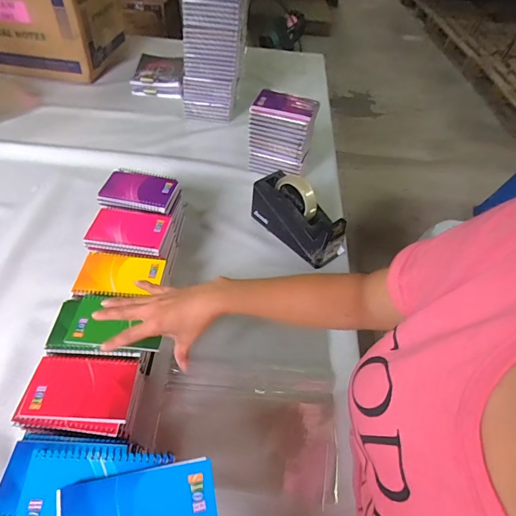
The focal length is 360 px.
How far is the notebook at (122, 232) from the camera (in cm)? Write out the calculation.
Edge pixels: (88, 229), (171, 238)
Actual size: about 14.7 cm
Apparent size = sqrt((171 - 88)^2 + (238 - 229)^2) = 83 px
Depth = focal length * actual size / apparent size = 360 * 14.7 / 83 = 63.8 cm
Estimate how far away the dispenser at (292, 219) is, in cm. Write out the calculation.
Edge pixels: (257, 181), (342, 253)
Actual size: about 22.3 cm
Apparent size = sqrt((342 - 257)^2 + (253 - 181)^2) = 111 px
Depth = focal length * actual size / apparent size = 360 * 22.3 / 111 = 72.3 cm
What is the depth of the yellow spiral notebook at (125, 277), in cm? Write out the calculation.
Edge pixels: (78, 273), (164, 276)
Actual size: about 13.9 cm
Apparent size = sqrt((164 - 78)^2 + (276 - 273)^2) = 86 px
Depth = focal length * actual size / apparent size = 360 * 13.9 / 86 = 58.2 cm
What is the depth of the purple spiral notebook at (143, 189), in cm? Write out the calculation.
Edge pixels: (102, 186), (177, 197)
Actual size: about 14.4 cm
Apparent size = sqrt((177 - 102)^2 + (197 - 186)^2) = 76 px
Depth = focal length * actual size / apparent size = 360 * 14.4 / 76 = 68.2 cm
